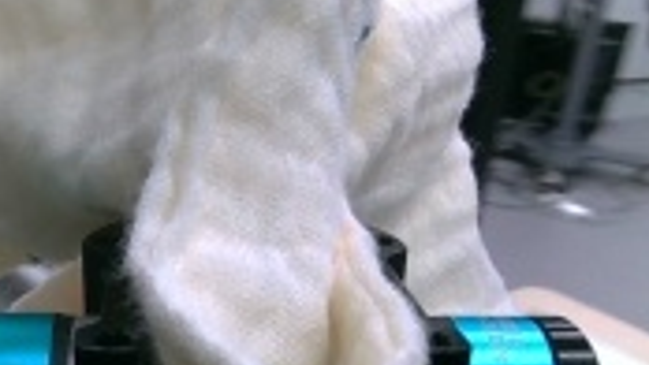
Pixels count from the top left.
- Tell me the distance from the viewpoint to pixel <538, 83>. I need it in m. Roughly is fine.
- About 4.1 meters
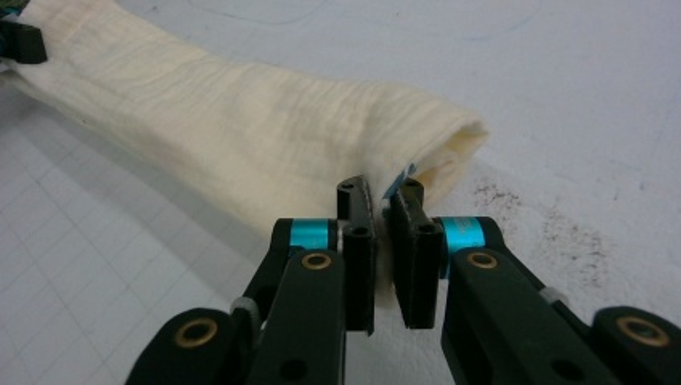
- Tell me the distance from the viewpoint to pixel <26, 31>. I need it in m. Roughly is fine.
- About 0.2 meters
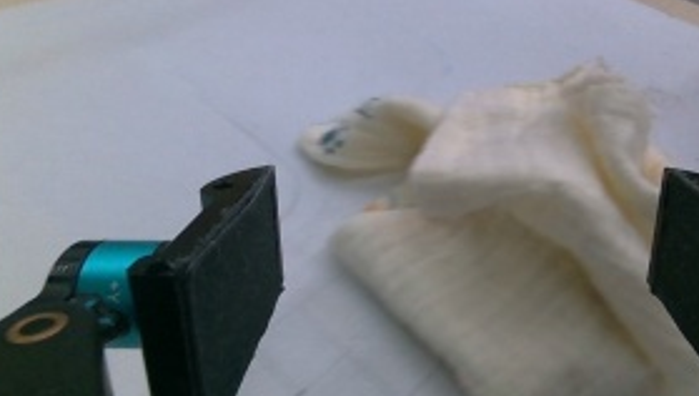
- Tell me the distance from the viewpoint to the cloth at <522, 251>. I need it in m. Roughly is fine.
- About 0.2 meters
